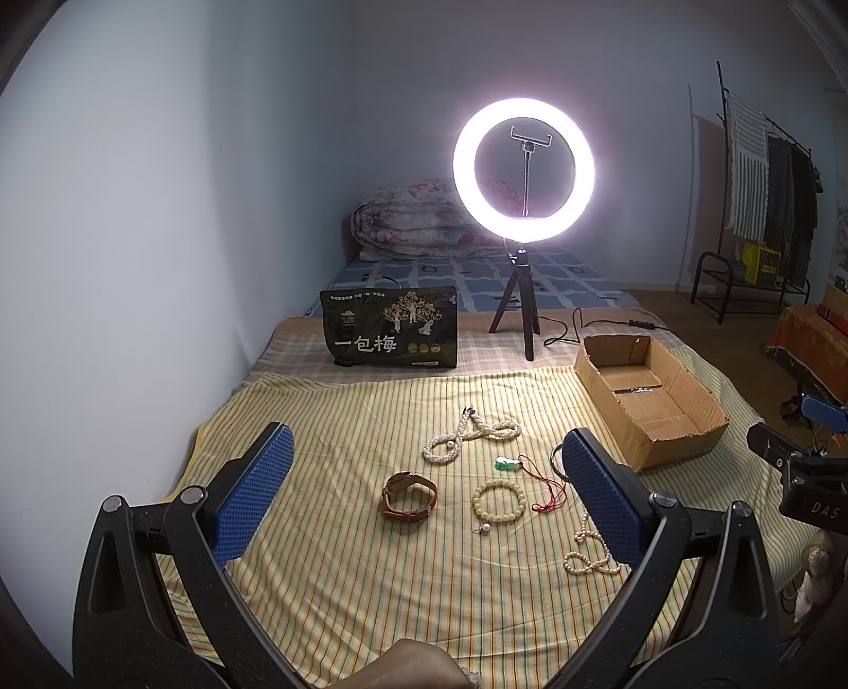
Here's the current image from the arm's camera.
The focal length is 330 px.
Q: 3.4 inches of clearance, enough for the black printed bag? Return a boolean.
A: false
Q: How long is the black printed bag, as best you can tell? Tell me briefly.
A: Roughly 9.3 inches at its longest.
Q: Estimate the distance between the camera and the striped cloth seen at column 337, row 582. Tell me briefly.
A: Roughly 9.5 inches from the viewpoint.
